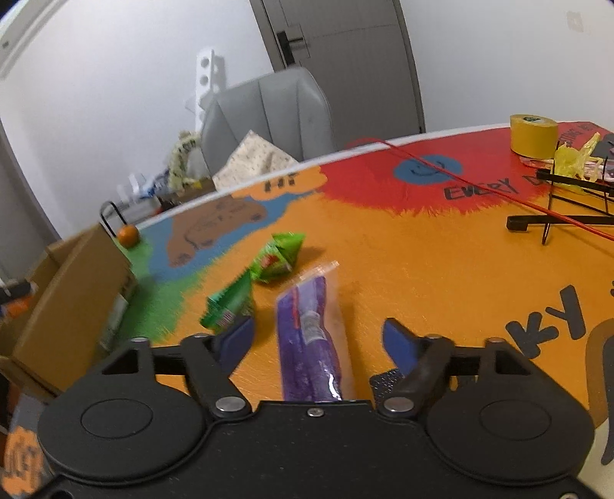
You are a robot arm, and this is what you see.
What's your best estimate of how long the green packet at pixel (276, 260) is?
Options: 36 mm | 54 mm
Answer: 54 mm
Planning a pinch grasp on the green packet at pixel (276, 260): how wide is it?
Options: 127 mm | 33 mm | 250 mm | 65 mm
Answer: 33 mm
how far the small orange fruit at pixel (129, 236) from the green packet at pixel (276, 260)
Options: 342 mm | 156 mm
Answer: 342 mm
